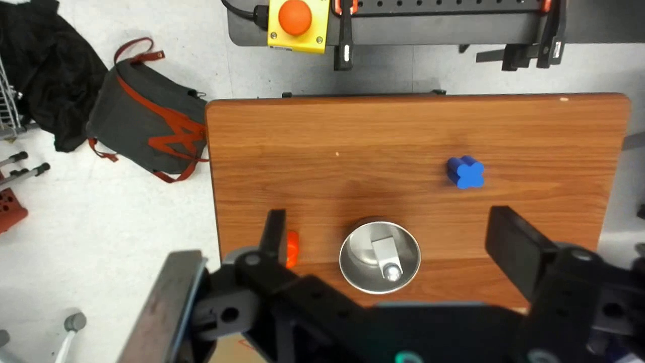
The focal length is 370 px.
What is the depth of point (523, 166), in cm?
54.9
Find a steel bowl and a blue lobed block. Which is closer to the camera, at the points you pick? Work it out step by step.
Steel bowl: at (357, 266), depth ≈ 59.6 cm
Blue lobed block: at (468, 173), depth ≈ 50.8 cm
Depths: 50.8 < 59.6
Closer: blue lobed block
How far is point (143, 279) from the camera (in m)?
1.501
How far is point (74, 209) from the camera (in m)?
1.397
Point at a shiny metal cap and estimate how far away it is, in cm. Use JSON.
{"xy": [387, 254], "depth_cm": 55.3}
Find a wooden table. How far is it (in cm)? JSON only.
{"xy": [352, 177], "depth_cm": 55.8}
